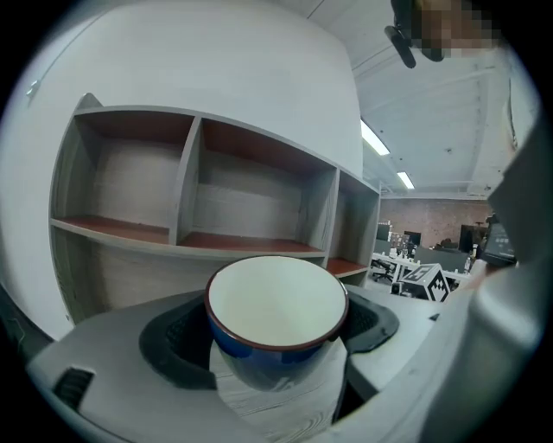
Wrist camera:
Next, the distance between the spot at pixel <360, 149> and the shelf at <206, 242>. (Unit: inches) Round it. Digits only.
30

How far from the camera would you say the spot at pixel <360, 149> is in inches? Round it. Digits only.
22

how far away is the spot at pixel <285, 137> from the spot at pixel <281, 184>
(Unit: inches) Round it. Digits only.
6

